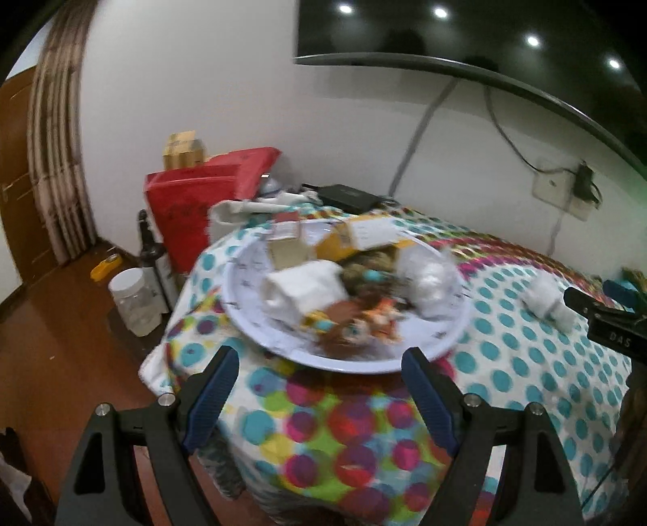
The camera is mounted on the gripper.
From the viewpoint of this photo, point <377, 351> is nineteen centimetres away.
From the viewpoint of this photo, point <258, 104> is fifty-one centimetres away.
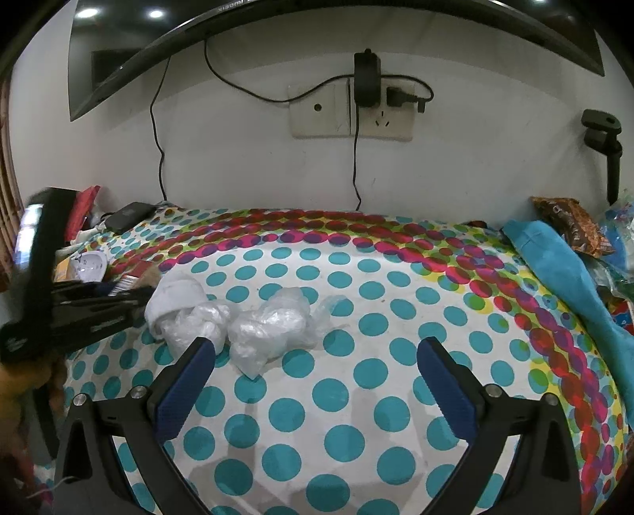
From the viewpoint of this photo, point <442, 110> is twenty-four centimetres away.
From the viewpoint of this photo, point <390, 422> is thirteen centimetres away.
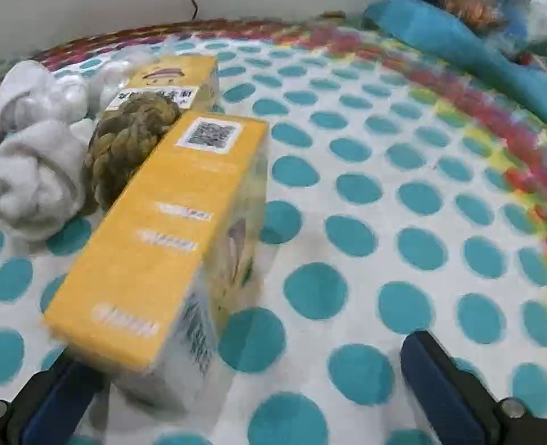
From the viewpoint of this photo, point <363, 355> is eleven centimetres away.
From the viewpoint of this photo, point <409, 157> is twenty centimetres away.
